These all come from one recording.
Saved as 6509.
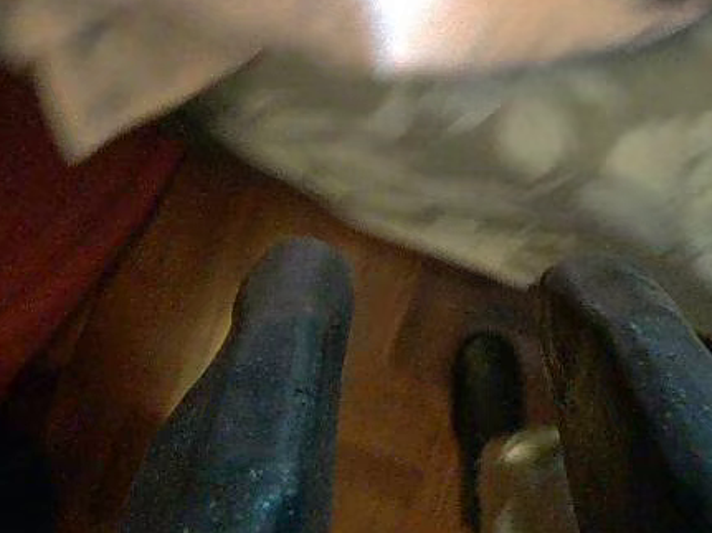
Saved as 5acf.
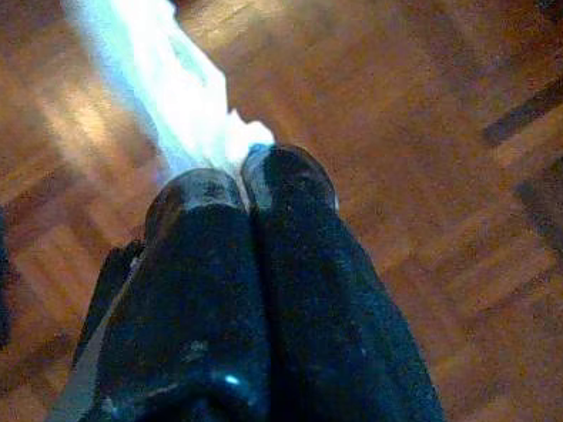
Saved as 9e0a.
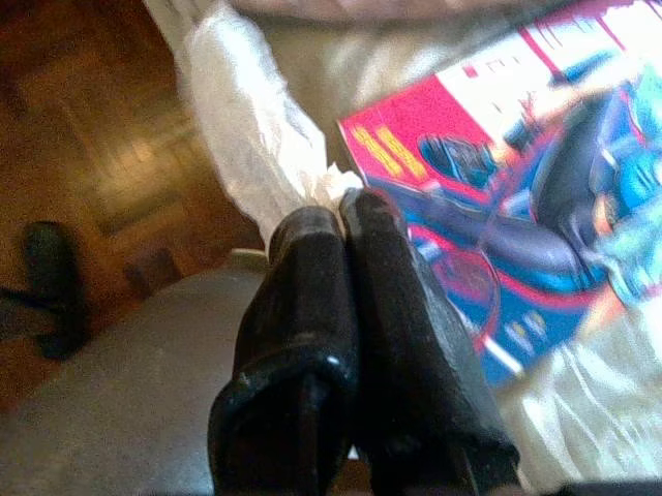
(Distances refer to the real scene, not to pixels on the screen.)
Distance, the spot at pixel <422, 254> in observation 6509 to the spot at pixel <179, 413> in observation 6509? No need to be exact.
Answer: Approx. 24 inches.
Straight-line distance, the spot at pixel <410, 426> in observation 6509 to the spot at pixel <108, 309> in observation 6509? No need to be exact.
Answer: Approx. 13 inches.
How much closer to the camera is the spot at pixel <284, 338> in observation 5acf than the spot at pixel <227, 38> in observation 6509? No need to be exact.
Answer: 8 inches.
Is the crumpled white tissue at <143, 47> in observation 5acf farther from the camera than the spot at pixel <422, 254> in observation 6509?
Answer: No.
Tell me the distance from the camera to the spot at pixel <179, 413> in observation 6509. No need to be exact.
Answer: Approx. 3 inches.
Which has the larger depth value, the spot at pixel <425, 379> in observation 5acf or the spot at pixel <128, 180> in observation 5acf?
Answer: The spot at pixel <128, 180> in observation 5acf.
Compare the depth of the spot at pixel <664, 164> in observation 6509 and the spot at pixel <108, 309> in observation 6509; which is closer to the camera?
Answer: The spot at pixel <664, 164> in observation 6509.
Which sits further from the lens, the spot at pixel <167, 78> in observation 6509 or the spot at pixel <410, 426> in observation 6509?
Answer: The spot at pixel <410, 426> in observation 6509.
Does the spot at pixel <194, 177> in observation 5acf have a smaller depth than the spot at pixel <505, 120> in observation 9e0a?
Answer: Yes.
